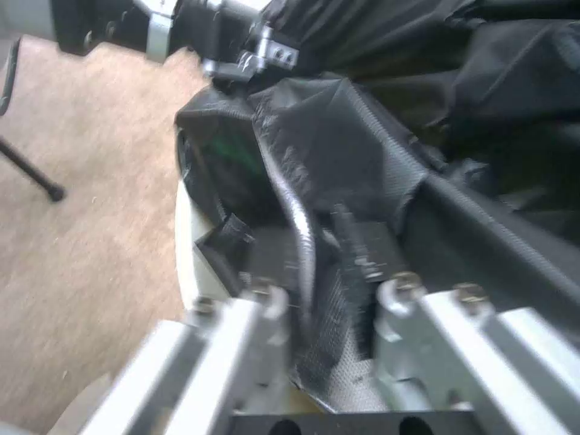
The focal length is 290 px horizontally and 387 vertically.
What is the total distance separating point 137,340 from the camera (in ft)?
1.753

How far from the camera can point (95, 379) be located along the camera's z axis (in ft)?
1.620
